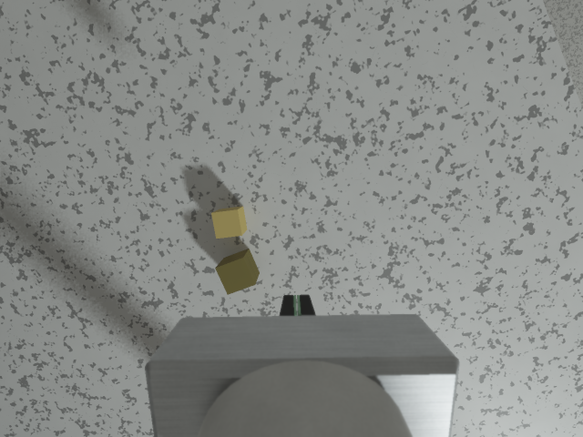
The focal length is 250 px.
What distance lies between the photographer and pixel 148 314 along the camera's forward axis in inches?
12.24

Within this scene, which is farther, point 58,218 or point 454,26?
point 58,218

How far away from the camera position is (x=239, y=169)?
27.7 centimetres

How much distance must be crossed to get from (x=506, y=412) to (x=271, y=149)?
45.4 centimetres

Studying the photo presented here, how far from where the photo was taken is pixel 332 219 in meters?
0.28

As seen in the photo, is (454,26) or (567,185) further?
(567,185)

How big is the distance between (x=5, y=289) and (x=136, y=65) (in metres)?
0.32

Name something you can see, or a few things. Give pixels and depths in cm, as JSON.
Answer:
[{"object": "cube", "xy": [238, 271], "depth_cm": 26.4}]

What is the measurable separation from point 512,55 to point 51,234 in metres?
0.54

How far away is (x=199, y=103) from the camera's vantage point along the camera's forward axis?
265 millimetres

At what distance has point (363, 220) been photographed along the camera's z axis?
0.933 ft

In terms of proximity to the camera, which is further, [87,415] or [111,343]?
[87,415]

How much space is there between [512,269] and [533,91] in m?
0.20

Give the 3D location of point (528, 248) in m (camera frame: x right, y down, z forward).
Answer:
(0.273, 0.034, 0.287)

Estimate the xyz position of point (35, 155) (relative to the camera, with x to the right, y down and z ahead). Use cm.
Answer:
(-28.7, -7.1, 27.8)

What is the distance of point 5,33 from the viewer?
256mm

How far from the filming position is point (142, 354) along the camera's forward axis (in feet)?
1.05

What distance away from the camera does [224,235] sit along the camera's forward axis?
10.30 inches
